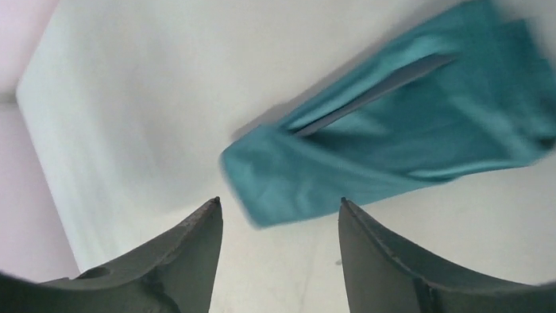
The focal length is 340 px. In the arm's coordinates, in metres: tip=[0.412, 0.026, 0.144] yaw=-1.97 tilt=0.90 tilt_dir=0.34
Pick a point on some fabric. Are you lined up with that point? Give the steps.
Fabric: pixel (470, 120)
Spot straight below the gripper: (388, 155)
Gap right in the picture ≈ 0.047 m
Gap up in the picture ≈ 0.030 m
Picture right, in the arm's axes = (cos(yaw), sin(yaw)) = (cos(-1.97), sin(-1.97)) = (-0.389, -0.921)
Picture up, in the arm's axes = (-sin(yaw), cos(yaw)) = (0.921, -0.389)
Move = gap right · picture right + gap up · picture up = 0.047 · (-0.389, -0.921) + 0.030 · (0.921, -0.389) = (0.009, -0.055) m
Goal = tip + move = (0.412, 0.026) + (0.009, -0.055) = (0.421, -0.029) m
Length of the move = √(0.009² + (-0.055)²) = 0.056 m
Lined up (within 0.02 m)? 0.056 ≥ 0.02, so no
